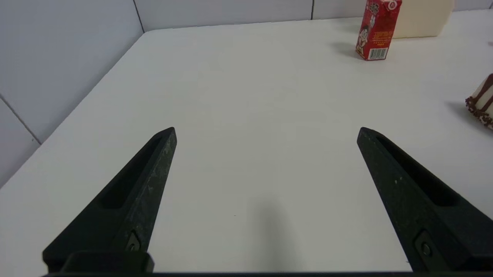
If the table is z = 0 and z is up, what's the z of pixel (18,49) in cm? 8.9cm
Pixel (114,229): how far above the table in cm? 12.0cm
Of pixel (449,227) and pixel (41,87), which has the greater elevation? Pixel (449,227)
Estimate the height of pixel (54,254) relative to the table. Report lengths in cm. 12.1cm
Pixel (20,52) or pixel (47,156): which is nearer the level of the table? Pixel (47,156)
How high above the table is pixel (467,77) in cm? 0.0cm
